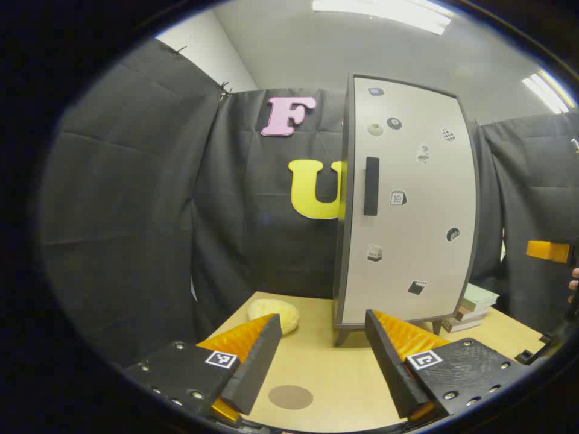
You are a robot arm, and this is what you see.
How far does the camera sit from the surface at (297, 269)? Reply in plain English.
The surface at (297, 269) appears at a camera distance of 843 millimetres.
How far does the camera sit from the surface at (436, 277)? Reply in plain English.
The surface at (436, 277) appears at a camera distance of 357 millimetres.
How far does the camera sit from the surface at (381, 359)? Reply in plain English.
The surface at (381, 359) appears at a camera distance of 75 millimetres.
